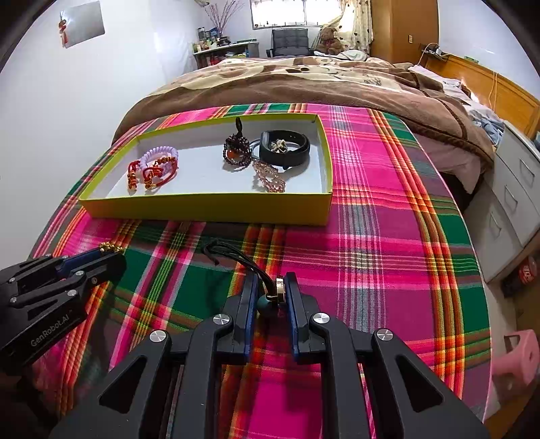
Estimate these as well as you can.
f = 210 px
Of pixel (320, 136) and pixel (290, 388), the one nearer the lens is pixel (290, 388).
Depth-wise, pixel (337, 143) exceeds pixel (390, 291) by 115 mm.
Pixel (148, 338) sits 61 mm from the camera.
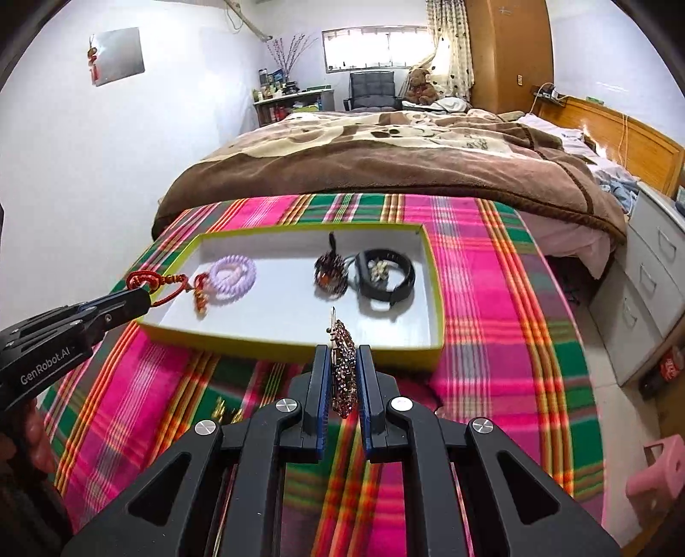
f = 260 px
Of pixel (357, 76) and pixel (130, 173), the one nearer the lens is pixel (130, 173).
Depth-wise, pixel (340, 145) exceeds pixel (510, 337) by 615 mm.
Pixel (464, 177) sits 612 mm from the camera.
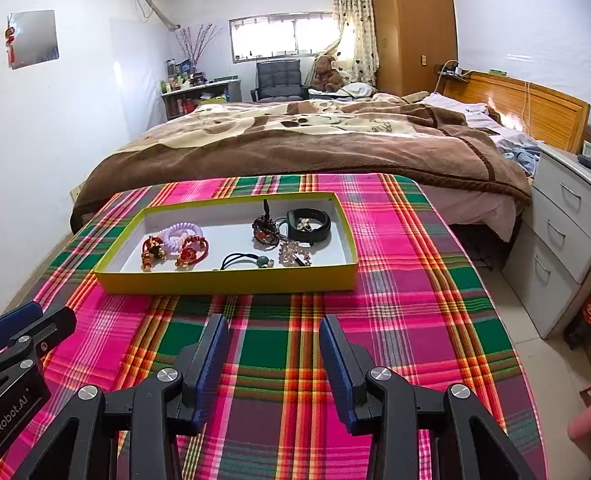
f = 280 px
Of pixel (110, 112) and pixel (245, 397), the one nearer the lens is pixel (245, 397).
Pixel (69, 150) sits 1223 mm from the camera.
